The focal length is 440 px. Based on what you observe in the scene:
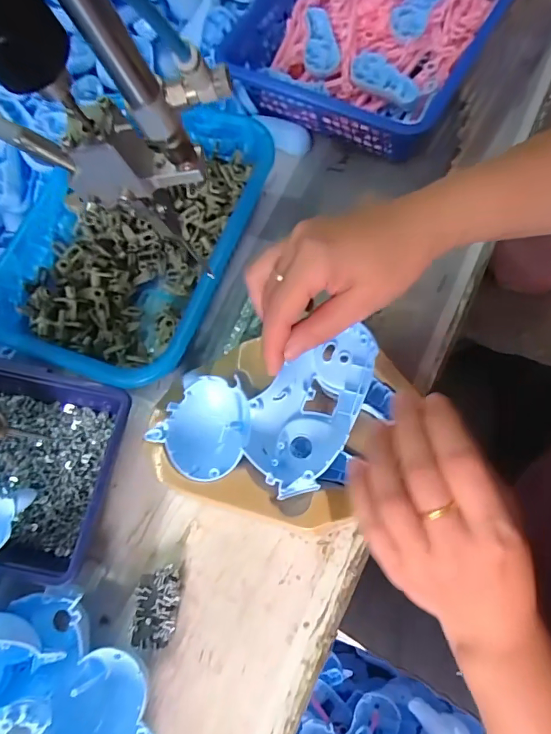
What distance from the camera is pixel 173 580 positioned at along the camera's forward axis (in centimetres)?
31.5

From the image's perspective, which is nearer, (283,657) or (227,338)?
(283,657)

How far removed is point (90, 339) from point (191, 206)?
5.93 inches

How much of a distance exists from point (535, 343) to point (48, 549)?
3.662 ft

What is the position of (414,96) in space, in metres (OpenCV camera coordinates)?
(0.131, -0.249, 0.437)

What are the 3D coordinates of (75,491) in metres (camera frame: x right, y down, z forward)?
(-0.156, 0.100, 0.343)

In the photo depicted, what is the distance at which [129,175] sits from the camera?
0.642 feet

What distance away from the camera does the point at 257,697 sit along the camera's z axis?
11.25 inches

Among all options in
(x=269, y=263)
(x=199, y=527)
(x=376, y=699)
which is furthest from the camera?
(x=376, y=699)

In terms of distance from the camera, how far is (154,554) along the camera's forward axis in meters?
0.338

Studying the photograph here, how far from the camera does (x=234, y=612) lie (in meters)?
0.307

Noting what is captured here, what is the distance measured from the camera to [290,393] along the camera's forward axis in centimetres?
31.6

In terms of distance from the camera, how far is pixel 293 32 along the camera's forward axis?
19.07 inches

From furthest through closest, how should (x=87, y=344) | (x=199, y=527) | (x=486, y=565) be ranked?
(x=87, y=344)
(x=199, y=527)
(x=486, y=565)

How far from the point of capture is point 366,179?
443mm

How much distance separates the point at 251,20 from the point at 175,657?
0.567 metres

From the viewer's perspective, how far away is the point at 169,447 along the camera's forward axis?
31.1 centimetres

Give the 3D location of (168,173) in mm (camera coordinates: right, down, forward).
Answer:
(-44, -80, 199)

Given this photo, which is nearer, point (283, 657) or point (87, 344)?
point (283, 657)

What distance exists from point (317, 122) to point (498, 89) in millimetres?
182

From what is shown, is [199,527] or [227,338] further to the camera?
[227,338]

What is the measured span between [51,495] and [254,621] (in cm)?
18.9

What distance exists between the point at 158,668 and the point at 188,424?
181 mm
